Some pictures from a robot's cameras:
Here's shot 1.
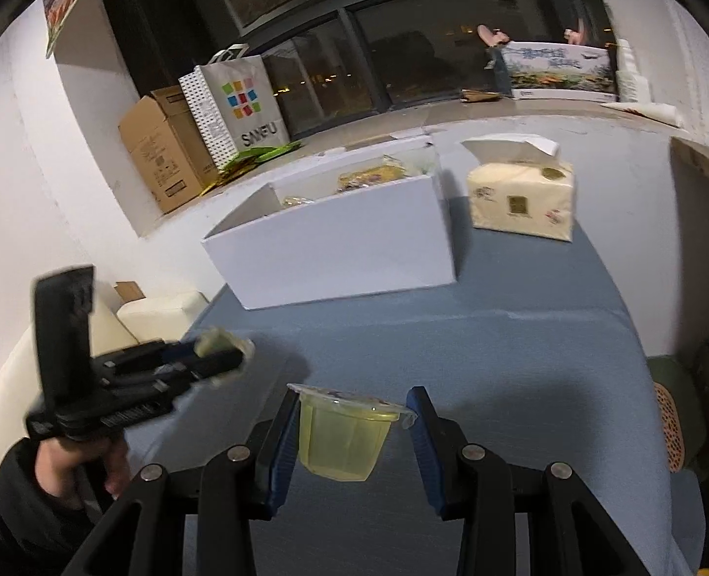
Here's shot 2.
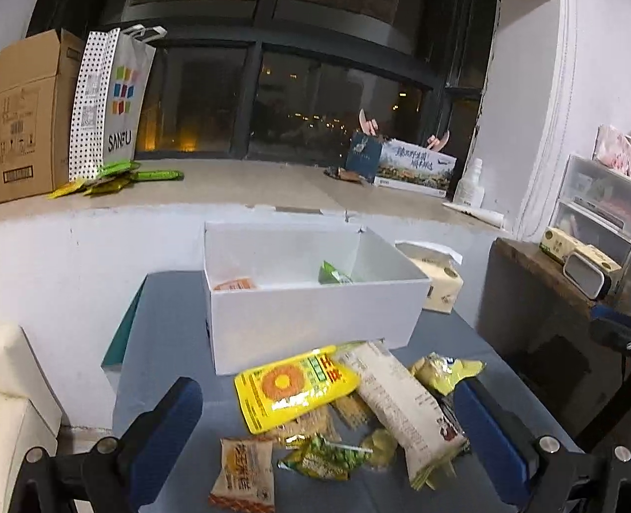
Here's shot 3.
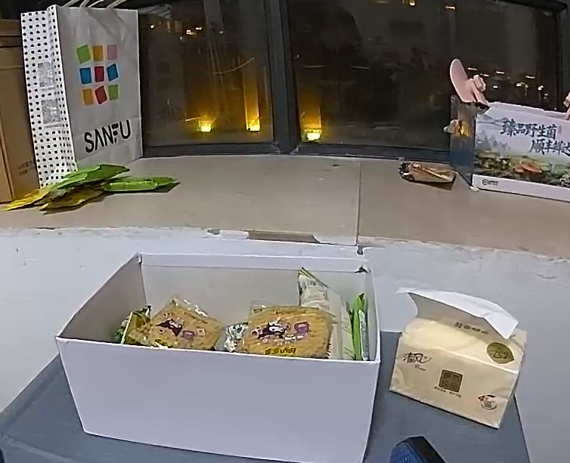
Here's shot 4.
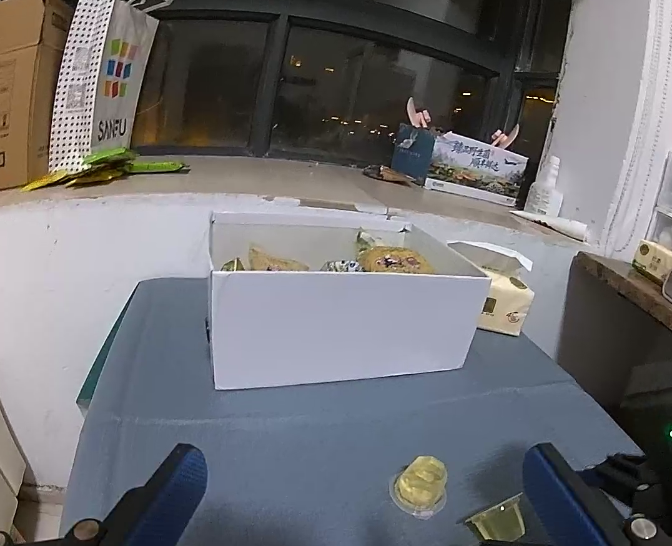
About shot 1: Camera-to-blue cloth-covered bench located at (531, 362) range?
Approx. 19.9 cm
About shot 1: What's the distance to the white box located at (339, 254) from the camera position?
Approx. 30.6 cm
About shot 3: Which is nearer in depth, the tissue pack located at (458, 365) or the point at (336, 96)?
The tissue pack located at (458, 365)
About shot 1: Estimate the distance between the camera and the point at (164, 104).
Approx. 62.9 cm
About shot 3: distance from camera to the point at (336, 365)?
Approx. 34.0 cm
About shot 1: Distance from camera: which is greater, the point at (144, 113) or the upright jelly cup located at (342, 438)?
The point at (144, 113)
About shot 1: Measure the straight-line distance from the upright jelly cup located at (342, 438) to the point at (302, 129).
Approx. 114.7 cm
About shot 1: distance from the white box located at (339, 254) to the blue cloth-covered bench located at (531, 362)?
Approx. 20.6 cm
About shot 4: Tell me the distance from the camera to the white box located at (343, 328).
Approx. 34.7 cm
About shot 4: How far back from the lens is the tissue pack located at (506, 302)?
Approx. 50.7 cm
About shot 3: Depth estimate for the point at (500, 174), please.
Approx. 79.2 cm
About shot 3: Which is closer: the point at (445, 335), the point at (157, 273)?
The point at (445, 335)
